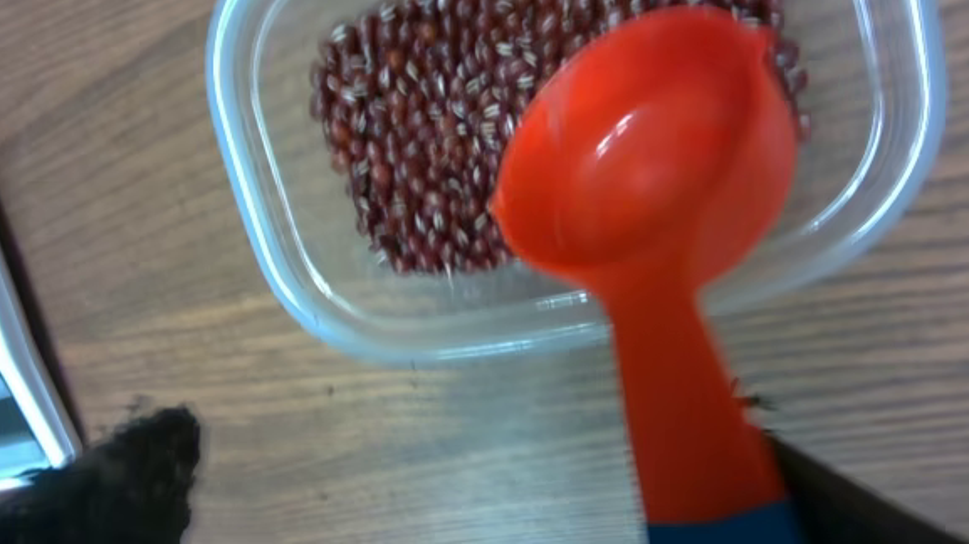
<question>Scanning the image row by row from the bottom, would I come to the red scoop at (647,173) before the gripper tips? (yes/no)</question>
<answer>No.</answer>
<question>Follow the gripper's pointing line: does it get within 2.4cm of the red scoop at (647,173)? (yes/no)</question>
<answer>no</answer>
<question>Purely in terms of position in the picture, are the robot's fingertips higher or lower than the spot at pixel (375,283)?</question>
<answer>The robot's fingertips are lower in the picture.</answer>
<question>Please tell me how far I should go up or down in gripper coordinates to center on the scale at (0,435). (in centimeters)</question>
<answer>It's 12.3cm down.</answer>
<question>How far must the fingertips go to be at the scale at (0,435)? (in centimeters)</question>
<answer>I estimate 28.2cm.</answer>
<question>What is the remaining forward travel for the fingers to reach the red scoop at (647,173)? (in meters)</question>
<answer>Roughly 0.049m.</answer>
